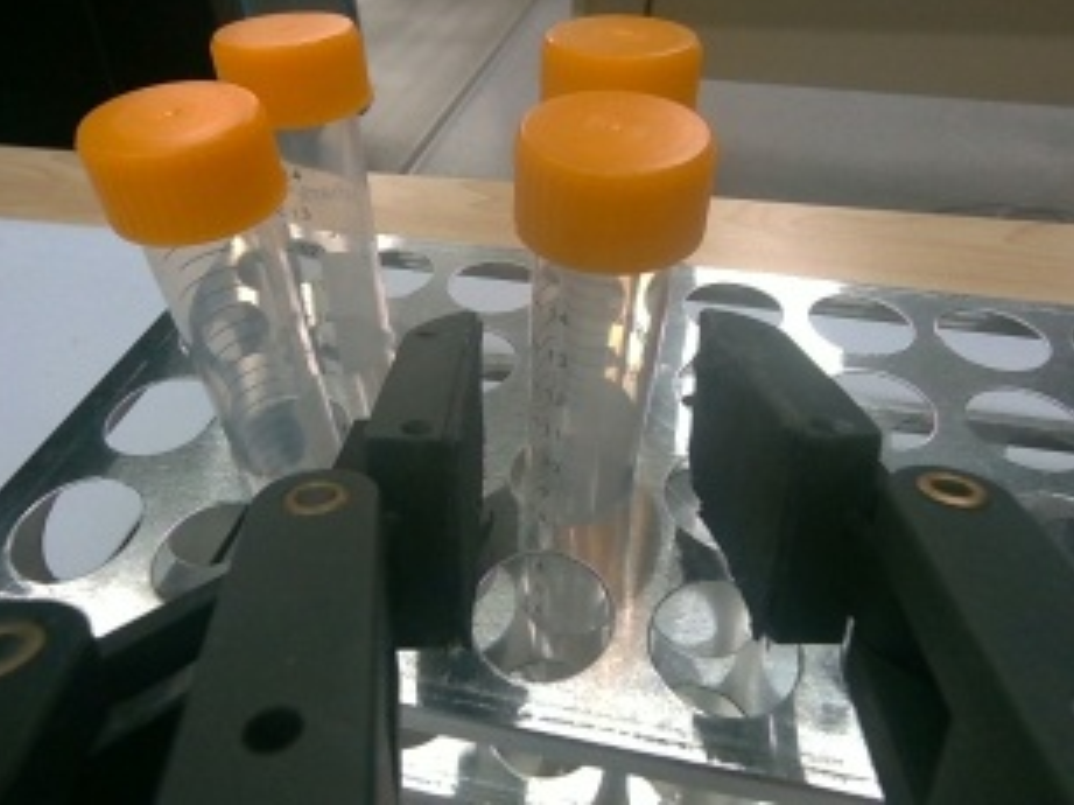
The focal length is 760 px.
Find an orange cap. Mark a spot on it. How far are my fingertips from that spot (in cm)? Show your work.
Where the fingertips would meet: pixel (595, 430), depth ≈ 11.2 cm
Orange cap: pixel (613, 148), depth ≈ 6.6 cm
Forward = object depth - fingertip depth = 6.6 - 11.2 = -4.6 cm
Right of the fingertips ≈ -0.2 cm
Down from the fingertips ≈ -2.7 cm
Total distance = √(forward² + right² + down²) = √((-4.6)² + (-0.2)² + (-2.7)²) = 5.3 cm
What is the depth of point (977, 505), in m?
0.07
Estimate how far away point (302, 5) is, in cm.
156.0
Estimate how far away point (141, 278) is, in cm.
29.1
